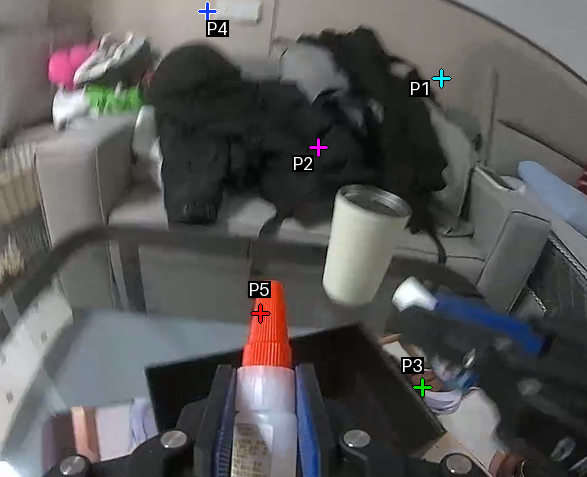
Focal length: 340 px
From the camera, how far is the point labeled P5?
10.8 cm
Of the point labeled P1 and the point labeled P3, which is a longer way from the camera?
The point labeled P1
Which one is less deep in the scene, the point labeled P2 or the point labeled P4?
The point labeled P2
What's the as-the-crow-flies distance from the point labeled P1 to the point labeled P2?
86.4 cm
